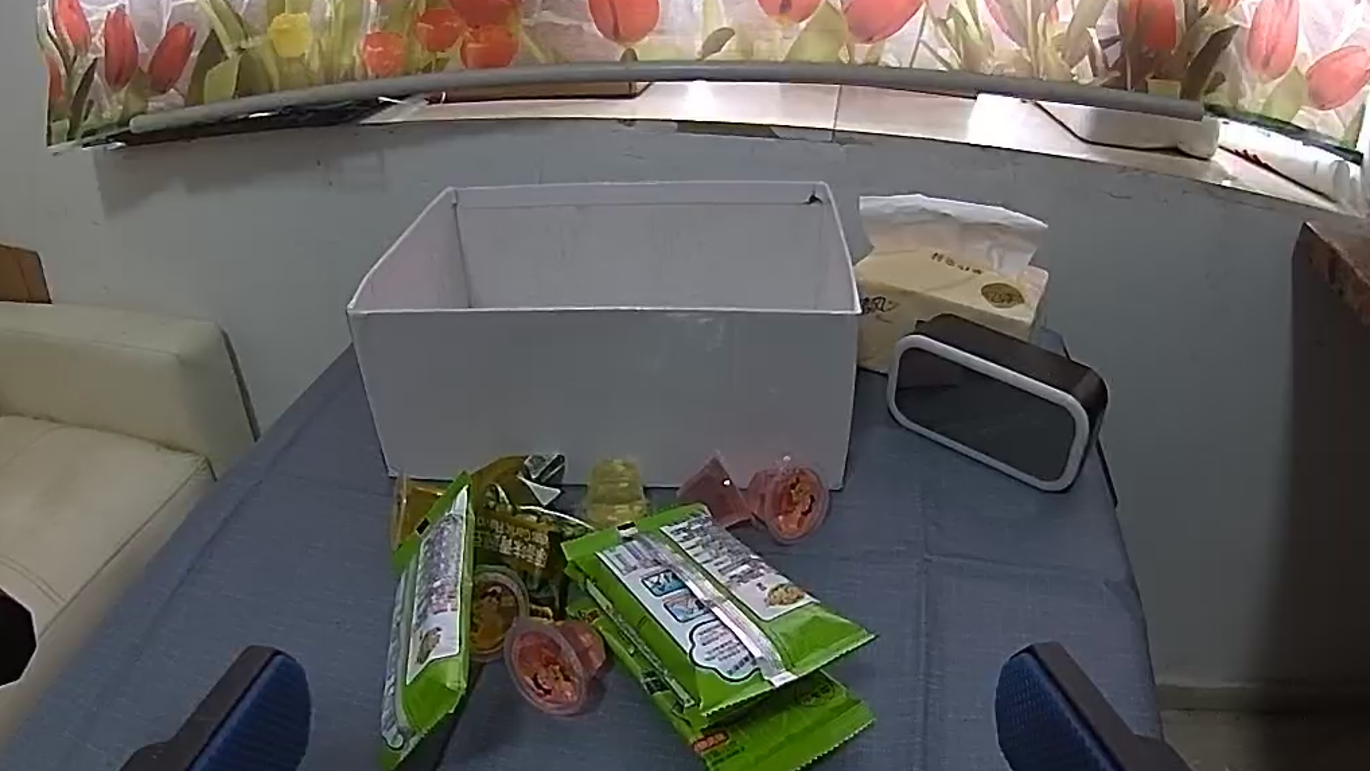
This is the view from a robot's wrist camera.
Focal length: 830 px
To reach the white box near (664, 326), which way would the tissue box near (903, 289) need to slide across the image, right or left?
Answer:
Left.
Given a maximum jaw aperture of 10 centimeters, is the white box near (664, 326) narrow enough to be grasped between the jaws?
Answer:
No.
